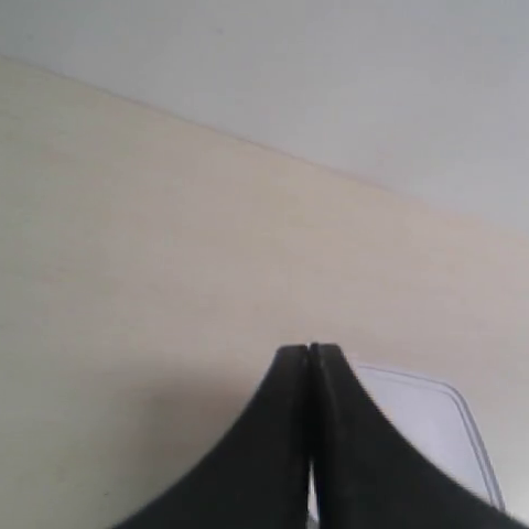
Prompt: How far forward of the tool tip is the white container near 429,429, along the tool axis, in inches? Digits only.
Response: 12.5

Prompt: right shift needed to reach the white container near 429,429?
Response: yep

